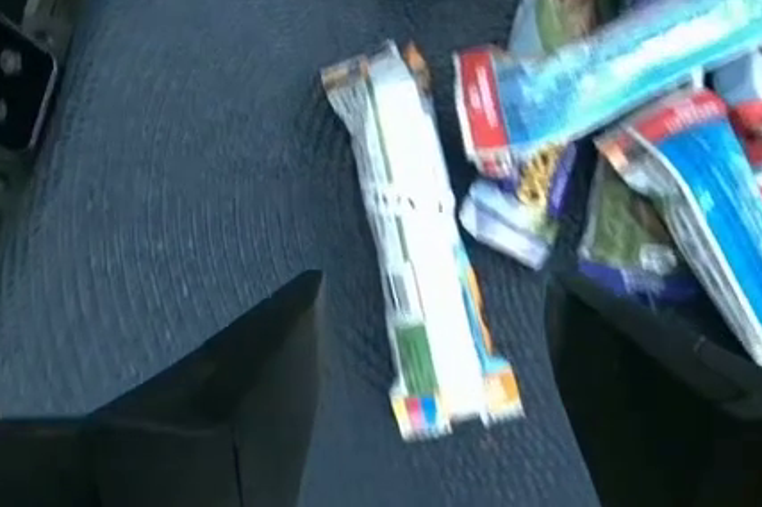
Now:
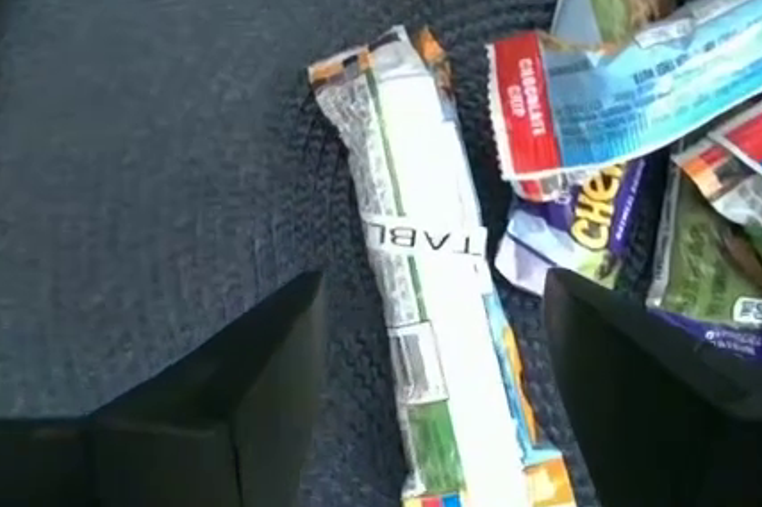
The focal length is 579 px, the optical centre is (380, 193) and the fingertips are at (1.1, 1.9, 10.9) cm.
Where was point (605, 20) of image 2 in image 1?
[547, 38]
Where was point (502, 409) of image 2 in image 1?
[465, 331]
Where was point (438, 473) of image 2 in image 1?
[417, 381]
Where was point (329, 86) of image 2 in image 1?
[337, 88]
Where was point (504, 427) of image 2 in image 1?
[467, 345]
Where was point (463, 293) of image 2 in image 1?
[437, 245]
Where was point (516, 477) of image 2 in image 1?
[476, 383]
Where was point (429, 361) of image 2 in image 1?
[411, 295]
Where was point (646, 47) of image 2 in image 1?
[565, 59]
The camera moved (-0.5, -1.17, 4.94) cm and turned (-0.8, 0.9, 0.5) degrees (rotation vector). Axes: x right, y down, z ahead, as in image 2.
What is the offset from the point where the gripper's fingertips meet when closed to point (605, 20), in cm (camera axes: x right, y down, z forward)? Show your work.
Same point in image 1: (547, 38)
Lens distortion: small
Without the rotation = (547, 38) rotated by (0.8, -0.9, -0.5) degrees = (536, 29)
Shift in x = 536 − 605 = -69 px
Pixels from centre = 536 − 380 = 156 px
Depth = (focal length × move right − pixels from centre × move ahead) ÷ shift = (579 × (-0.5) − 156 × 4.94) ÷ (-69) = (-289.5 − 770.64) ÷ (-69) = -1060.14 ÷ (-69) = 15.4 cm
Right of the camera = (x − centre x) × depth ÷ focal length = (605 − 380) × 15.4 ÷ 579 = 6.0 cm
Down from the camera = (y − centre y) × depth ÷ focal length = (20 − 193) × 15.4 ÷ 579 = -4.6 cm
Offset = (right, down, depth) − fingertips = (6.0, -4.6, 15.4) − (1.1, 1.9, 10.9) = (4.9, -6.5, 4.5) cm
Between the fingers? no
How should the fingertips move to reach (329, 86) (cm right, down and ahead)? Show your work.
Same point in image 1: (337, 88)
Lens distortion: small
Without the rotation = (337, 88) rotated by (0.8, -0.9, -0.5) degrees = (327, 80)
Shift in y = 80 − 86 = -6 px, too small to triangulate
Depth ≈ 16.0 cm
Right of the camera = (x − centre x) × depth ÷ focal length = (329 − 380) × 16.0 ÷ 579 = -1.4 cm
Down from the camera = (y − centre y) × depth ÷ focal length = (86 − 193) × 16.0 ÷ 579 = -3.0 cm
Offset = (right, down, depth) − fingertips = (-1.4, -3.0, 16.0) − (1.1, 1.9, 10.9) = (-2.5, -4.9, 5.1) cm
Between the fingers? no
